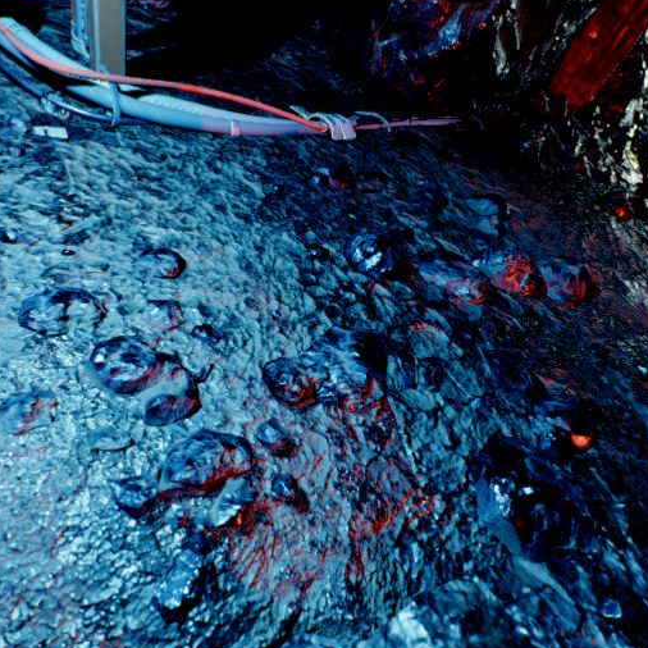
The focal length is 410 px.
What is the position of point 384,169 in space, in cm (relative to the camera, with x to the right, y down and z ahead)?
(34, -86, 233)

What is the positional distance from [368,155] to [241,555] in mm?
2171

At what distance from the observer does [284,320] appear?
126 cm

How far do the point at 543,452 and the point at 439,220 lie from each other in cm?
128

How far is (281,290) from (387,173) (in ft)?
4.27

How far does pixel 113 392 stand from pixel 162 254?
49 cm

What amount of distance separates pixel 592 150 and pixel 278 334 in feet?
15.4

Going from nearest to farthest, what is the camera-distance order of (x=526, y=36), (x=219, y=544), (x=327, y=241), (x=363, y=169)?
(x=219, y=544) → (x=327, y=241) → (x=363, y=169) → (x=526, y=36)

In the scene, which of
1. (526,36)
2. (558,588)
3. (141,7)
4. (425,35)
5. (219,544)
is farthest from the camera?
(526,36)

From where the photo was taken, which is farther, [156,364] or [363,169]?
[363,169]

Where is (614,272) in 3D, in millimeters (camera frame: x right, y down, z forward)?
(1715, -304, 2427)

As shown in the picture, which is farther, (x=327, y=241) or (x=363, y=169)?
(x=363, y=169)

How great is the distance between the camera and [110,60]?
1.77 m

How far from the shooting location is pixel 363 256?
1546 millimetres

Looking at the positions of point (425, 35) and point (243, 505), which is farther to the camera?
point (425, 35)

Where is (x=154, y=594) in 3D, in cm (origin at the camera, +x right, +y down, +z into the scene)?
(-31, 49, 73)

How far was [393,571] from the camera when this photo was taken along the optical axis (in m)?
0.89

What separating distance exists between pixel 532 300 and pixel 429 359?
0.83m

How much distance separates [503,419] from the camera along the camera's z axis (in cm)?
129

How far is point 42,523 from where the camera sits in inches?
29.2

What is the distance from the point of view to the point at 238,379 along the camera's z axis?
1.06 metres

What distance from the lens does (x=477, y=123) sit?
3674 mm

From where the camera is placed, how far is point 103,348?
96cm
